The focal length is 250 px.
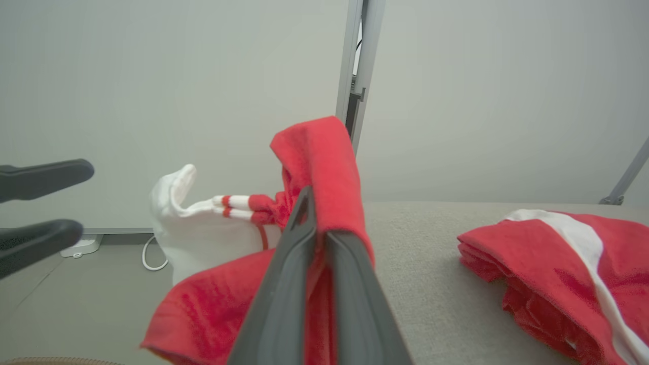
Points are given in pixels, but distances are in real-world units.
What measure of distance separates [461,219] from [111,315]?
77.6 centimetres

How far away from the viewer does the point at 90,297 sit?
58.9 centimetres

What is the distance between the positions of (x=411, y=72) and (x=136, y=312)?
2.886 ft

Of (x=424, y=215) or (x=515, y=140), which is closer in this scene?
(x=424, y=215)

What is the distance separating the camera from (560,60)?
2.077 ft

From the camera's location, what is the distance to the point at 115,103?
54.3 cm

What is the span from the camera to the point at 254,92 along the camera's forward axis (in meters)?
0.578

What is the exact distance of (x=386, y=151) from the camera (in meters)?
0.706

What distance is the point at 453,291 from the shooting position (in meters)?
0.264

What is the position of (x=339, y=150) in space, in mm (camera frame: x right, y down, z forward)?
(7, -12, 100)

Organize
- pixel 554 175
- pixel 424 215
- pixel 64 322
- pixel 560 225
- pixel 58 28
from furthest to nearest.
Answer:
pixel 554 175, pixel 64 322, pixel 58 28, pixel 424 215, pixel 560 225

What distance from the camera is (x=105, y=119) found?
55.6cm

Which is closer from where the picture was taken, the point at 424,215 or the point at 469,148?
the point at 424,215

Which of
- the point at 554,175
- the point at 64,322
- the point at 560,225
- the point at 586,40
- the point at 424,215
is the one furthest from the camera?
the point at 554,175

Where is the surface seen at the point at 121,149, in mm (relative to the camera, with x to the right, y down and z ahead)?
(-489, -77, 594)

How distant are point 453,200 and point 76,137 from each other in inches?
41.97

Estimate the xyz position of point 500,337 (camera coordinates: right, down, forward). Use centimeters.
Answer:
(16.2, 14.4, 21.8)

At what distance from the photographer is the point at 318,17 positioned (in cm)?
52.5

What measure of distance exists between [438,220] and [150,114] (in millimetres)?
644

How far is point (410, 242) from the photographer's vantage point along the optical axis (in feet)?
1.102

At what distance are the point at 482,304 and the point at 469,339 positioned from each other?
0.150 ft

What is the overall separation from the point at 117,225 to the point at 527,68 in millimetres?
1203
